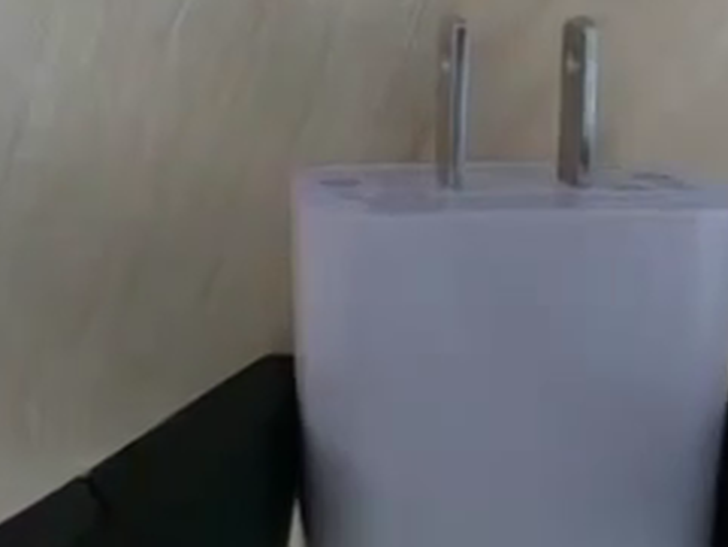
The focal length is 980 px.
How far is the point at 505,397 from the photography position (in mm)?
86

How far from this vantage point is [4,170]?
96 millimetres

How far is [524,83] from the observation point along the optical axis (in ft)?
0.33

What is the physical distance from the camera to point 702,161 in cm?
10.6

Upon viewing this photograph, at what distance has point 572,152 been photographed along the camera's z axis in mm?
96

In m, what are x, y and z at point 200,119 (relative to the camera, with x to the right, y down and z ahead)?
(-0.016, -0.015, 0.097)

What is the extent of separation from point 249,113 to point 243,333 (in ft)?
0.08

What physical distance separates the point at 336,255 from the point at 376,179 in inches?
0.56

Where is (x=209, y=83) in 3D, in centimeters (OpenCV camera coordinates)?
(-1.5, -1.9, 9.7)

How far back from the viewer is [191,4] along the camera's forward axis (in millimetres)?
95

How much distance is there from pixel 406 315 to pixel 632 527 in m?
0.03

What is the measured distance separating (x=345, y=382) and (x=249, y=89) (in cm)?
3.2

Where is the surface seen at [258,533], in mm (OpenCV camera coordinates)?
(-9, 23, 88)

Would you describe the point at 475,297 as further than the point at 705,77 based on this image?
No

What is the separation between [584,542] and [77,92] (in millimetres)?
64

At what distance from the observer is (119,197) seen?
0.323ft

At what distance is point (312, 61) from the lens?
98 mm

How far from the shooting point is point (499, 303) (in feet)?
0.28
